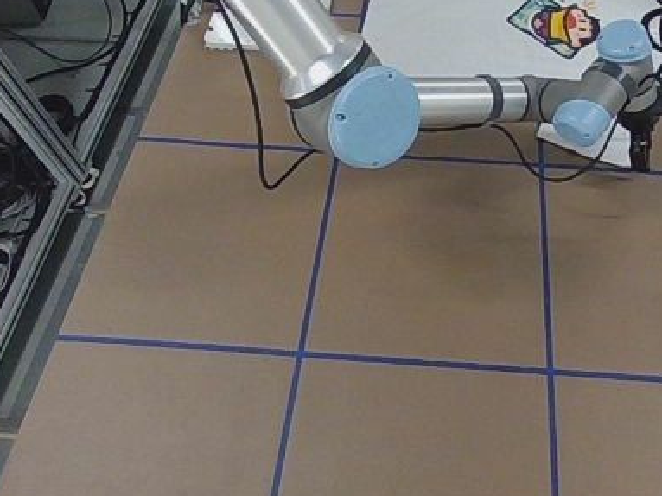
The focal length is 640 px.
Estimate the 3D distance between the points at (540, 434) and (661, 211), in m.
0.474
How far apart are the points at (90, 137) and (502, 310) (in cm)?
173.6
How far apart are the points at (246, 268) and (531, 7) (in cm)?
87.4
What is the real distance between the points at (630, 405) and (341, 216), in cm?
57.4
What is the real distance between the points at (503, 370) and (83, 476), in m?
0.634
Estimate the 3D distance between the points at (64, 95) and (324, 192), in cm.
157.6
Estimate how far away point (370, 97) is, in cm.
69.8
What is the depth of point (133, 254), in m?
1.119
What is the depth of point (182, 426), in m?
0.957
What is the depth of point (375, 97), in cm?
70.2
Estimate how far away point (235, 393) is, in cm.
98.5
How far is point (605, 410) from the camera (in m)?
0.972
